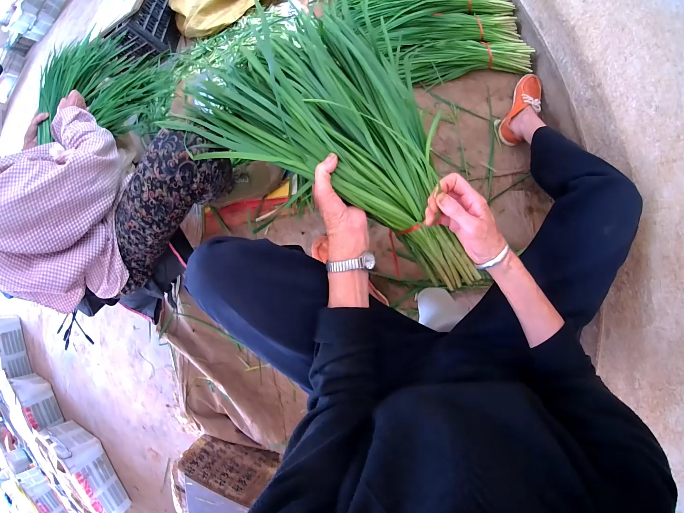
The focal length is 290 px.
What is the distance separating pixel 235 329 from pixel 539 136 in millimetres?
692

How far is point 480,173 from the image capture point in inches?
26.02

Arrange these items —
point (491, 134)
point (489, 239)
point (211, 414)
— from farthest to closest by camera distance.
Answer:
point (211, 414) → point (491, 134) → point (489, 239)

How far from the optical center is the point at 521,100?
56.3 cm

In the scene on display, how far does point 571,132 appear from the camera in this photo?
1.726ft

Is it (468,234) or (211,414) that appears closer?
(468,234)

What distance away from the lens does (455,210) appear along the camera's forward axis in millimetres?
328

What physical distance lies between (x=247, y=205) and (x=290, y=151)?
42.3 centimetres

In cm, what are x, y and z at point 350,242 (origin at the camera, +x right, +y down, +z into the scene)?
(1.0, -1.7, 37.5)

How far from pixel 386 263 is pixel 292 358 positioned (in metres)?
0.419

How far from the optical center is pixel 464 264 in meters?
0.415

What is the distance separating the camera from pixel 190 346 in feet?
2.524

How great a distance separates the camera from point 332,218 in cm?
37.6

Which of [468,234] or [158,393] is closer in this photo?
[468,234]

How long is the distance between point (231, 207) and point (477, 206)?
648 mm

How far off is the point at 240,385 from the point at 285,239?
0.436m

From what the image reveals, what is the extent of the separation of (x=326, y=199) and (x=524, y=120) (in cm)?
54.5

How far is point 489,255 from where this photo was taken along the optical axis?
12.72 inches

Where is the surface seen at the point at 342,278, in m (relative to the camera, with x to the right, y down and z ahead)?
(0.001, 0.028, 0.377)

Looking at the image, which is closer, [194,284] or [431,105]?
[194,284]

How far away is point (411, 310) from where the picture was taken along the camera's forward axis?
0.714 meters

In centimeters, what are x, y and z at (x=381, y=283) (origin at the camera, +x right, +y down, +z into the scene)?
(9.8, 6.6, 71.9)

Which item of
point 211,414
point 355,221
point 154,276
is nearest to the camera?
point 355,221
